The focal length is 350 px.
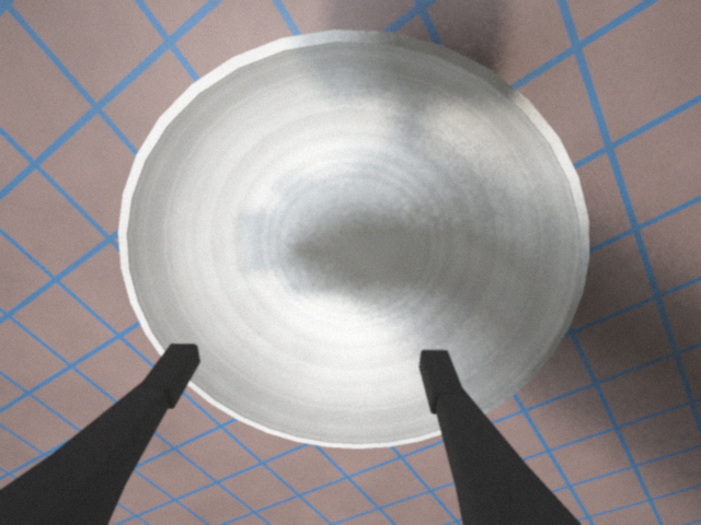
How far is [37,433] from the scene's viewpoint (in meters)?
0.266

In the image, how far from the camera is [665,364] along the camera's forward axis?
0.218 meters

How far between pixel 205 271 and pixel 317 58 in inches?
4.36

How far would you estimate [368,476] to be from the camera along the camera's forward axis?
27.5 cm

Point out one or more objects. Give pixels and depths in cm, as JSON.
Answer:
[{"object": "bowl", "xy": [353, 235], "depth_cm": 18.3}]

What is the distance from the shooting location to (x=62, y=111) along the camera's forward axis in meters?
0.164

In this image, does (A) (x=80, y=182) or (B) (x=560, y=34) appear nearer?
(B) (x=560, y=34)

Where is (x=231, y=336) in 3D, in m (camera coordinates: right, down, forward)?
(-0.063, 0.039, 0.187)

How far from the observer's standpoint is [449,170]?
0.519ft

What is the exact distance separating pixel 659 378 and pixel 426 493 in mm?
184

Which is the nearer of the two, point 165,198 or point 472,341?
point 165,198

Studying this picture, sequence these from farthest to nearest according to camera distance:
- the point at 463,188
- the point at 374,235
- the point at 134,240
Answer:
1. the point at 374,235
2. the point at 463,188
3. the point at 134,240

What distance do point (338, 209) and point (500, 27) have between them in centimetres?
10.2

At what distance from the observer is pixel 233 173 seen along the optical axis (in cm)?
15.7

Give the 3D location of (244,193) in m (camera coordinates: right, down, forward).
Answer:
(-0.050, -0.033, 0.167)

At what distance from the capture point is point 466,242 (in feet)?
0.577

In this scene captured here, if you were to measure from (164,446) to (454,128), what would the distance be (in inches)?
11.56

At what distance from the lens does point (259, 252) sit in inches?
7.36
